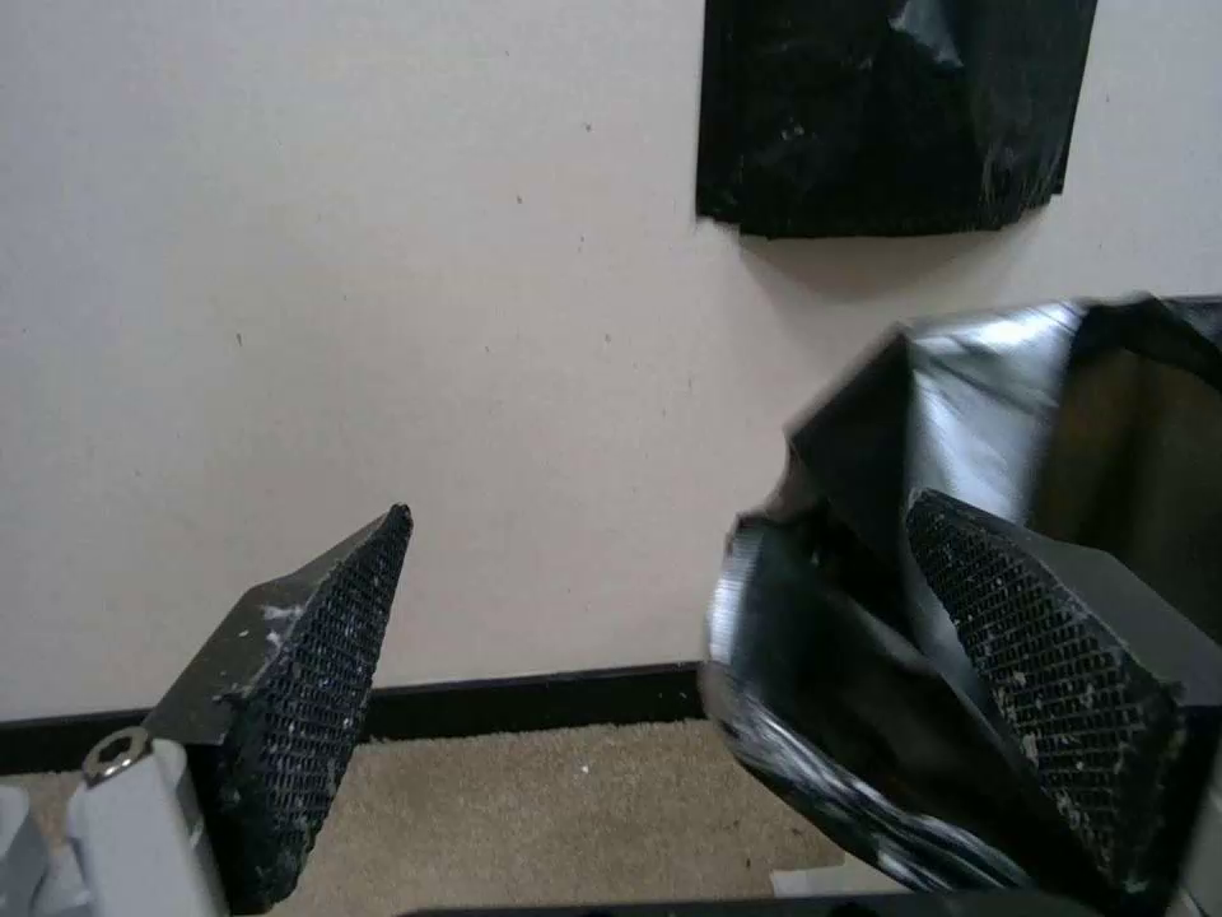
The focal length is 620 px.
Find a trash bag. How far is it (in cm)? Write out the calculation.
Position in the image: (859, 116)
Edge pixels: (700, 118), (1073, 118)
Span in the image = 1073 − 700 = 373 px
Physical span ≈ 31.4 cm
Depth = focal length × physical span / span in the image = 620 × 31.4 / 373 = 52.2 cm
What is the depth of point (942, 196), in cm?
50.6
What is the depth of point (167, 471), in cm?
59.3
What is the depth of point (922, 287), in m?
0.569
